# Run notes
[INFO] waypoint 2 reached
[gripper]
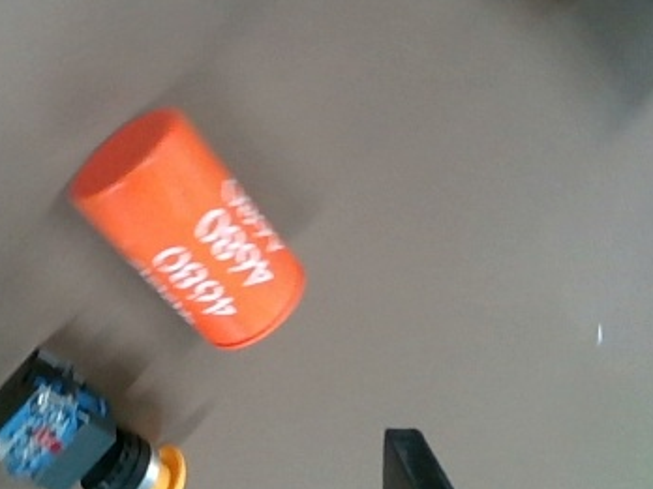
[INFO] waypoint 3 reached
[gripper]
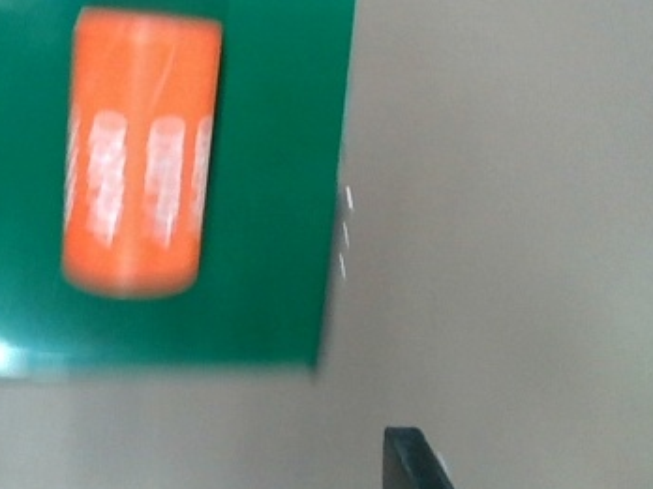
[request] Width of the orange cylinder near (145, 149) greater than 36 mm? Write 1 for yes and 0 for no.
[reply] 1
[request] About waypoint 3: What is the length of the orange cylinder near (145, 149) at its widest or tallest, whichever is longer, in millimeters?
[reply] 100 mm.
